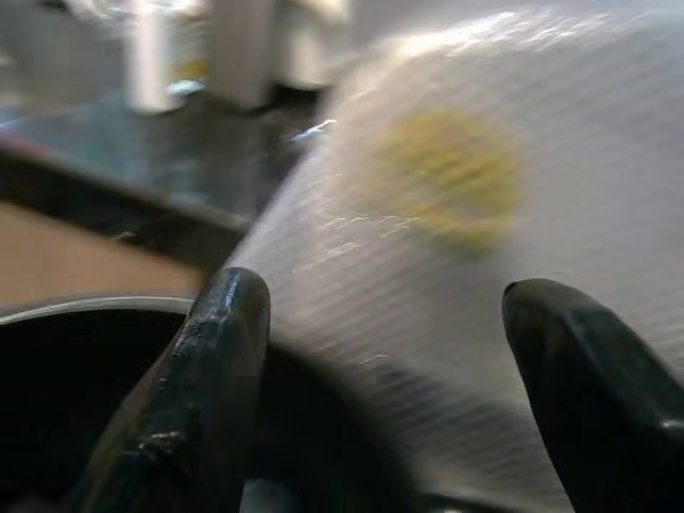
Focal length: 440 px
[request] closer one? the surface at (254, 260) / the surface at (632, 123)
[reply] the surface at (632, 123)
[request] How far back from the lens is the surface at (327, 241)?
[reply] 0.269 meters
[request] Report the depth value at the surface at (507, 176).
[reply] 0.226 meters
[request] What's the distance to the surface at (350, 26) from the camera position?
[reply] 0.230 meters
